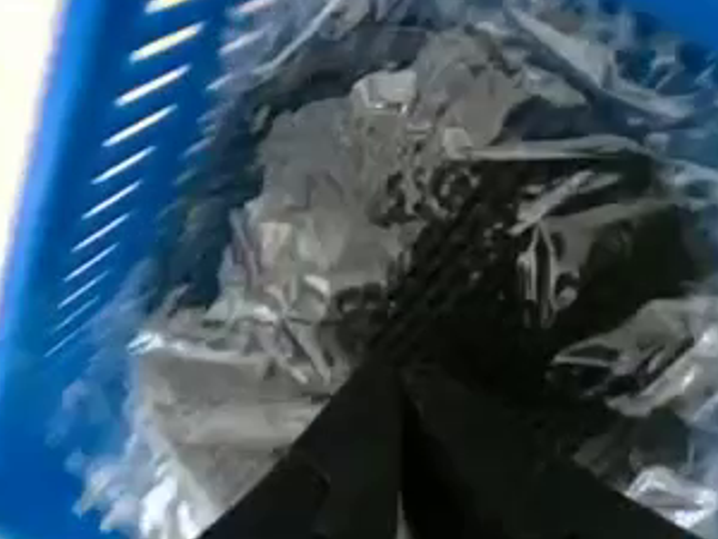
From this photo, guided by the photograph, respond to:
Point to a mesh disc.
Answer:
(467,264)

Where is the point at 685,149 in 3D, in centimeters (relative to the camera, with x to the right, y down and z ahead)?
(5.1, -1.9, 12.4)

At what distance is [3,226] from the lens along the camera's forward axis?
0.652ft

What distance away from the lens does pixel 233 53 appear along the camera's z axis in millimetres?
134

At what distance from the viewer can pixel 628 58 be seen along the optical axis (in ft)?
0.397

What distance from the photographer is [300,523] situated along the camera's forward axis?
2.44 inches

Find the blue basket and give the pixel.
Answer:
[63,231]

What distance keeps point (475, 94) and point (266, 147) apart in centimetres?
3.7

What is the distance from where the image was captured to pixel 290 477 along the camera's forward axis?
70 millimetres

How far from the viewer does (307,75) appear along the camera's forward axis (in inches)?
5.26

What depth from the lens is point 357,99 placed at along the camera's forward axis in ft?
0.432

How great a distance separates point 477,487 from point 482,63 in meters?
0.077

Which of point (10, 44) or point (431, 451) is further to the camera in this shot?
point (10, 44)

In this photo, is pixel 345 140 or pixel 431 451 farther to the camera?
pixel 345 140

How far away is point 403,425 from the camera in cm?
8.7

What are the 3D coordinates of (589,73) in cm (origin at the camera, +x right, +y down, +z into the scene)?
(3.6, -3.1, 12.3)

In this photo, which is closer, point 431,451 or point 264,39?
point 431,451
